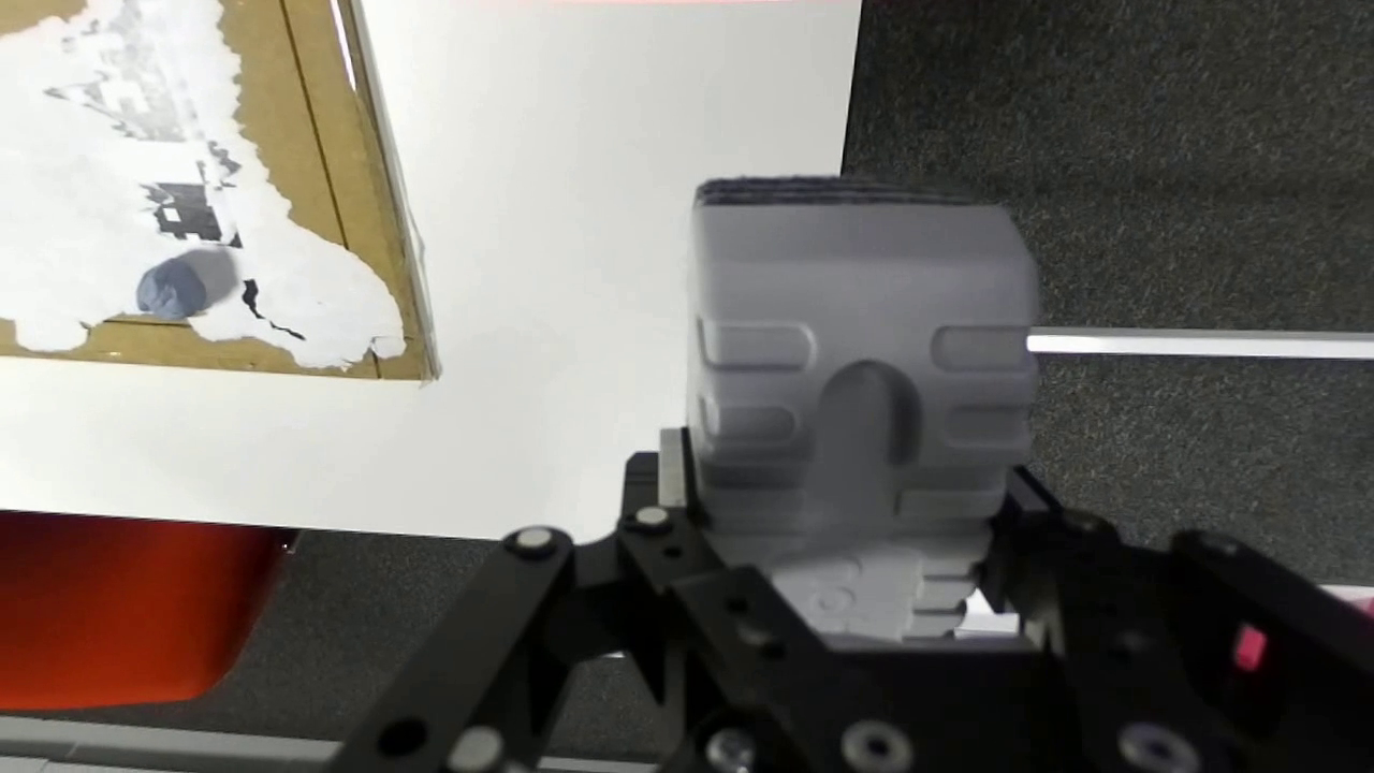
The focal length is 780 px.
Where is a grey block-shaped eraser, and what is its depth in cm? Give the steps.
Location: (174, 296)
Edges: (156, 267), (183, 319)
Apparent size = √((183 - 156)² + (319 - 267)²) = 59 px
True size ≈ 2.5 cm
Depth = focal length · true size / apparent size = 780 · 2.5 / 59 = 33.1 cm
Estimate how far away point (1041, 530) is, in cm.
12.9
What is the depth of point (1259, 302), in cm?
112.3
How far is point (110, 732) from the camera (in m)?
2.227
